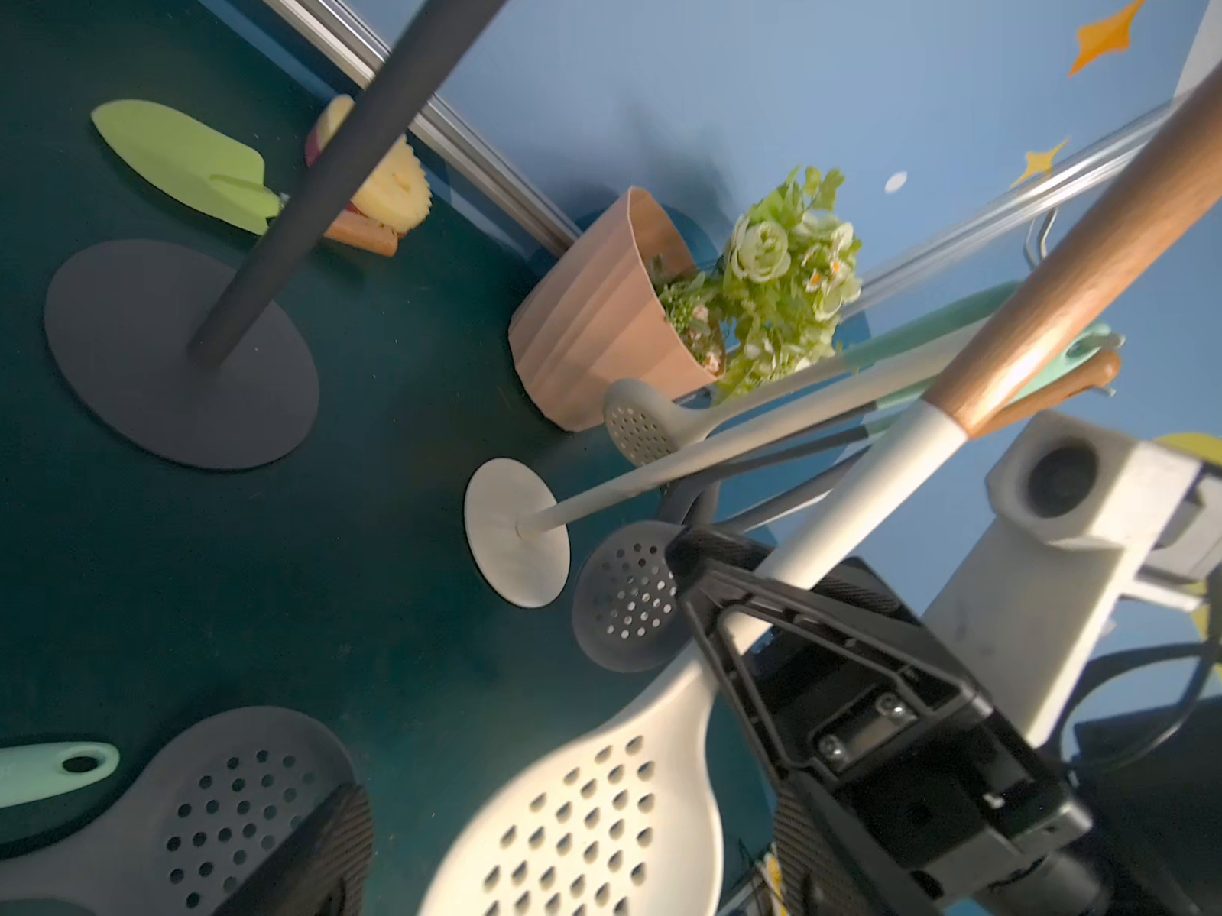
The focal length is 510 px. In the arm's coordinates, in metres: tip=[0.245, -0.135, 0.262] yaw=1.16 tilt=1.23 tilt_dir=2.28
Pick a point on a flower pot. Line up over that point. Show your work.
Flower pot: pixel (588, 315)
Where the gripper would land: (151, 815)
Offset right in the picture ≈ 0.183 m
Offset up in the picture ≈ 0.384 m
Picture right, in the arm's axes = (cos(yaw), sin(yaw)) = (cos(1.16), sin(1.16)) = (0.399, 0.917)
Picture up, in the arm's axes = (-sin(yaw), cos(yaw)) = (-0.917, 0.399)
Move = offset right × picture right + offset up × picture up = 0.183 × (0.399, 0.917) + 0.384 × (-0.917, 0.399) = (-0.279, 0.321) m
Goal = tip + move = (0.245, -0.135) + (-0.279, 0.321) = (-0.034, 0.186) m
Length of the move = √((-0.279)² + 0.321²) = 0.425 m
Already lined up (within 0.02 m)? 0.425 ≥ 0.02, so no
